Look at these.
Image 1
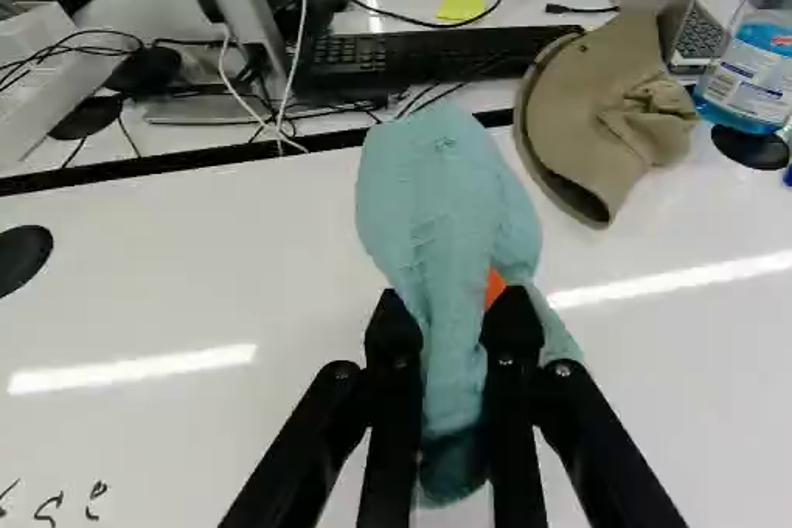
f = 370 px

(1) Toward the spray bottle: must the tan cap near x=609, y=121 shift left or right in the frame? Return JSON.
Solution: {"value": "right"}
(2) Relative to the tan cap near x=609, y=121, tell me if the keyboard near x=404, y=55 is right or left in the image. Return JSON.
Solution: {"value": "left"}
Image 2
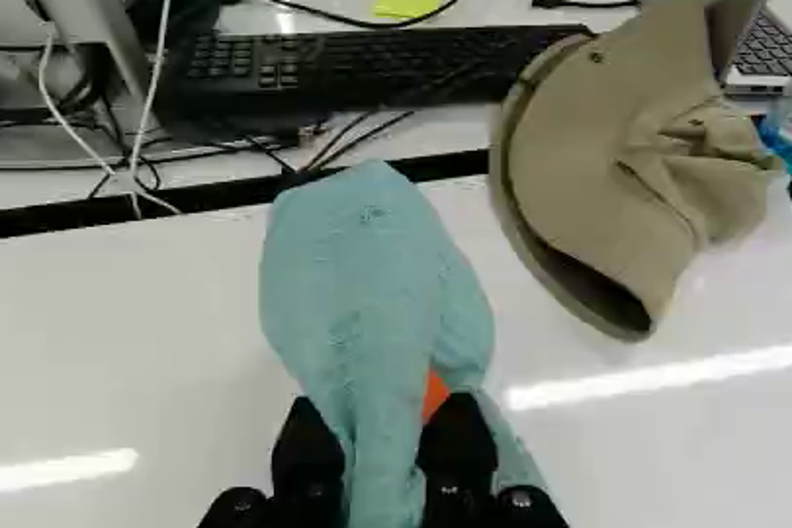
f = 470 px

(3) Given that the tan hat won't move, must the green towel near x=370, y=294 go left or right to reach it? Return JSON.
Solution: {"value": "right"}
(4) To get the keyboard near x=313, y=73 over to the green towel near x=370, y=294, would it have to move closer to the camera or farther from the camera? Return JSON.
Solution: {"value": "closer"}
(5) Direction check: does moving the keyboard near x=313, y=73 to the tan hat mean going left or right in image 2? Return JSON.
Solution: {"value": "right"}
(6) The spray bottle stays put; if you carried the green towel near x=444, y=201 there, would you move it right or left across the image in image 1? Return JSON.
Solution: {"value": "right"}
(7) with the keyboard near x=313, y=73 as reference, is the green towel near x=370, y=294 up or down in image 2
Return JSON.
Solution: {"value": "down"}
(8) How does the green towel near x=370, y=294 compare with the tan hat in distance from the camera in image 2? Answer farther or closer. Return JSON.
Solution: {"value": "closer"}
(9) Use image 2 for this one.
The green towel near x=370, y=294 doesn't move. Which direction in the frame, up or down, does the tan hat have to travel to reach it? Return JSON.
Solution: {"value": "down"}
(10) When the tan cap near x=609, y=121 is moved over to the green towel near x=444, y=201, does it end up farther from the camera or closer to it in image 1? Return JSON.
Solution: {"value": "closer"}
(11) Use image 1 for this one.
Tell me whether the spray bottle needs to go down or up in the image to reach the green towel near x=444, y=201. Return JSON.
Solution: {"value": "down"}
